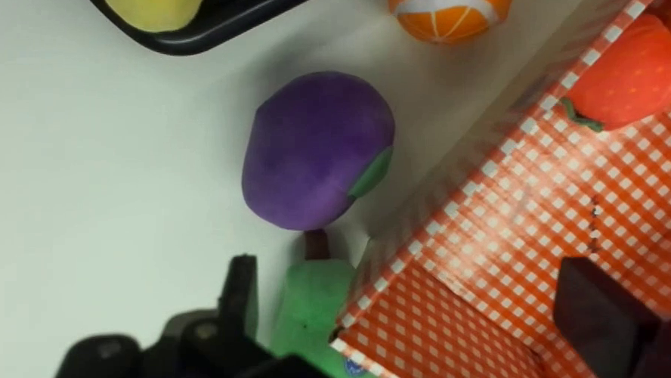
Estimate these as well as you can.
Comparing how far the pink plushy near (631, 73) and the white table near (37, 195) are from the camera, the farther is the white table.
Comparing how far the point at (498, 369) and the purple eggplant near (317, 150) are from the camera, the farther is the point at (498, 369).
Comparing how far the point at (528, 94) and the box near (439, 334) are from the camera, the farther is the box near (439, 334).
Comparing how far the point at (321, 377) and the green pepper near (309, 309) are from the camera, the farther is the green pepper near (309, 309).
